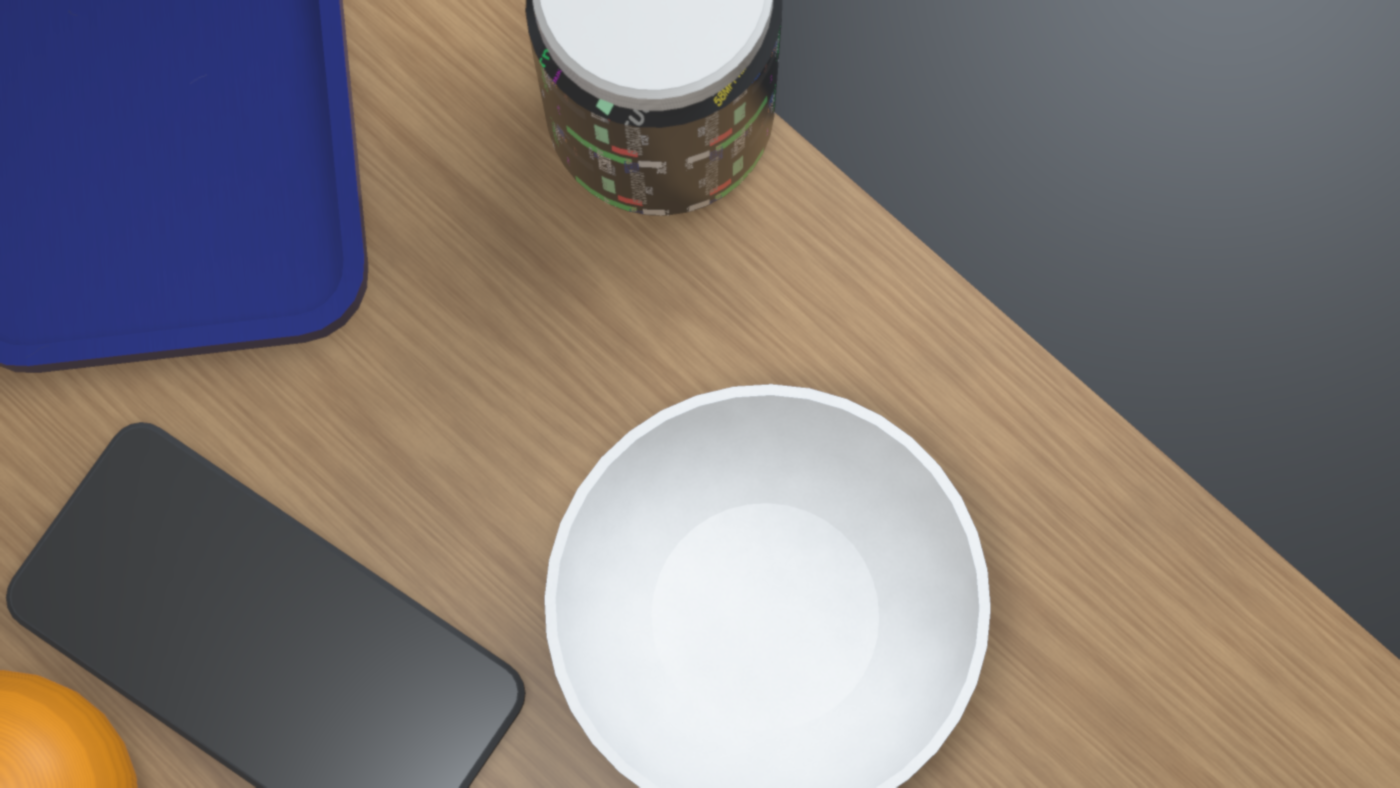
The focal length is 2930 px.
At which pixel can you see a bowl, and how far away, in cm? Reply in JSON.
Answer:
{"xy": [767, 597], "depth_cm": 86.3}

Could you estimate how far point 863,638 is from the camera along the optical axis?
2.824ft

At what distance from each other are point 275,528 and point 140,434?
0.050m

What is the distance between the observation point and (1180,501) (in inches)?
34.33

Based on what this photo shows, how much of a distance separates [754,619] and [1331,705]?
0.563ft

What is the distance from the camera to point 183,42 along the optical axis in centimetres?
89.6

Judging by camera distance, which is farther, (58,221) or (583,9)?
(58,221)

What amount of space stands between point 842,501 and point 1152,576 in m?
0.095

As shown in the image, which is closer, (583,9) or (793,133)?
(583,9)

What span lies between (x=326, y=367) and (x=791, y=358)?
0.140 metres

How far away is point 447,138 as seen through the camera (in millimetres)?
893

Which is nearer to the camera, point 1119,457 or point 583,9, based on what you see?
point 583,9

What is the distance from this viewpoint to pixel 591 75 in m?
0.769

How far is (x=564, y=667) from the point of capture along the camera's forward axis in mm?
826

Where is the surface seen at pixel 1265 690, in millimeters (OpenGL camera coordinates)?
(166, -87, -862)

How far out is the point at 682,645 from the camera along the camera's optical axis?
2.824ft

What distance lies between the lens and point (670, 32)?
30.34 inches

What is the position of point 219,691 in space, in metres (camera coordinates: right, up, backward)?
(-0.140, -0.087, -0.855)
